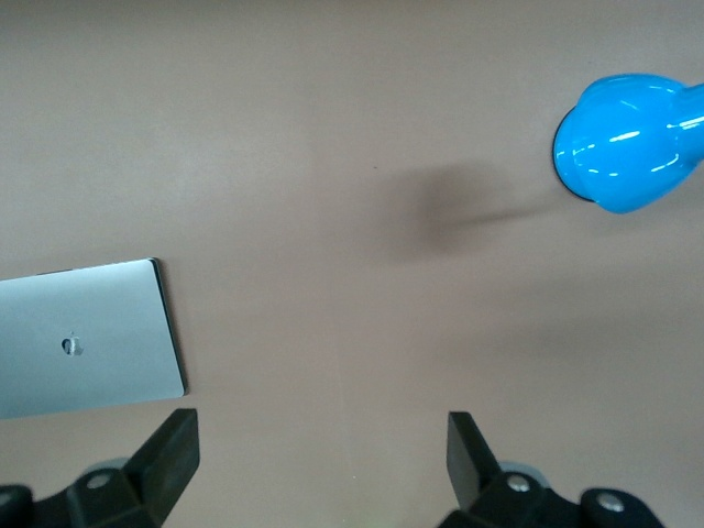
What depth would a depth sensor at the camera report for the laptop? Measure in mm. If something is missing from the image, reply "not visible".
622
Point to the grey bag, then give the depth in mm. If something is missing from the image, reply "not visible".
not visible
how far away is point 312,125 from point 116,206
Measure in mm.
302
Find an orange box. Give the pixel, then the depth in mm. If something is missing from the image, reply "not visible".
not visible
